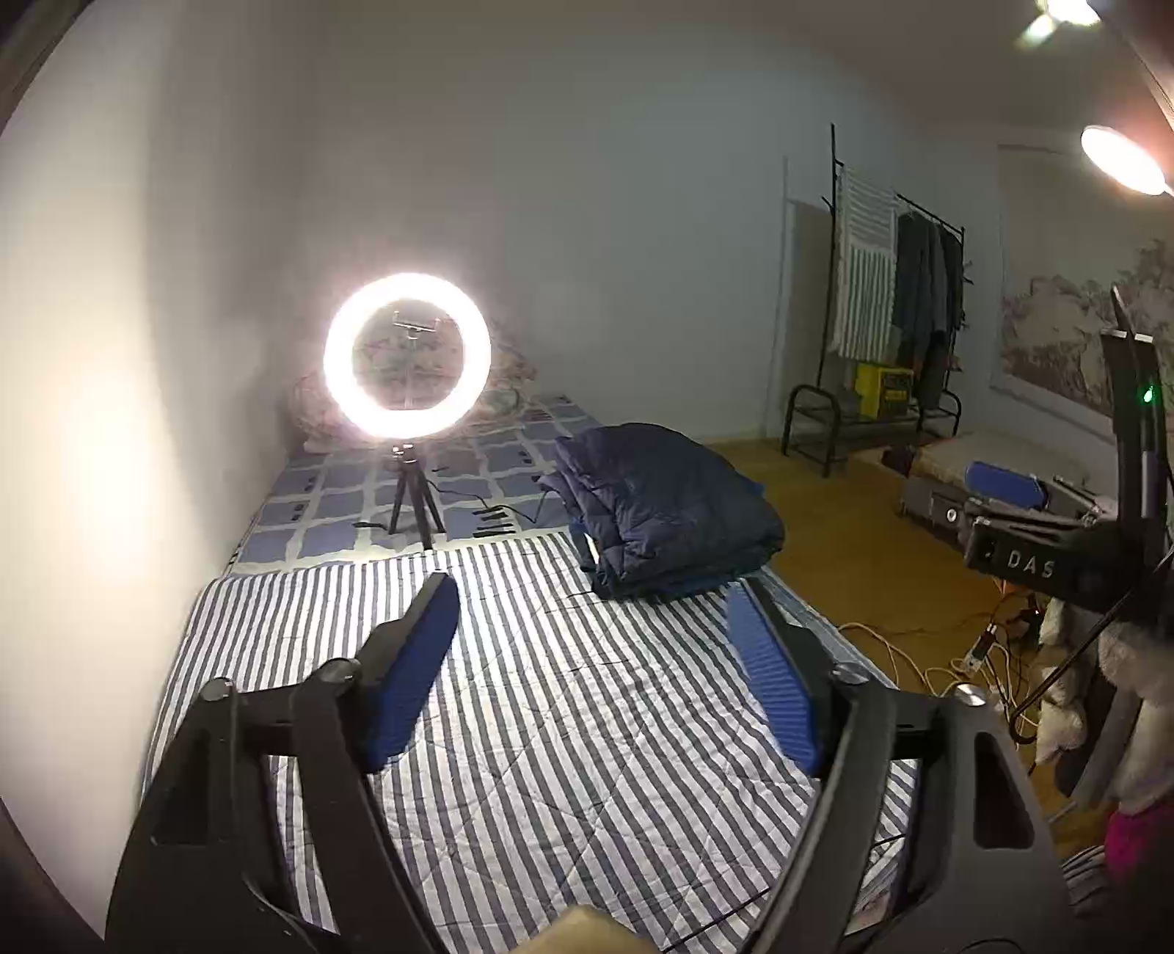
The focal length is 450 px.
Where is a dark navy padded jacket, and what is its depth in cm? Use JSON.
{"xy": [661, 507], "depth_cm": 61.6}
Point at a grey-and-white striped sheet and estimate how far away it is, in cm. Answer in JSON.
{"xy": [514, 698], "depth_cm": 45.8}
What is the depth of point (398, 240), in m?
1.36
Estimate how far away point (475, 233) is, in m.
1.45
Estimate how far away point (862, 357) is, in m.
1.91
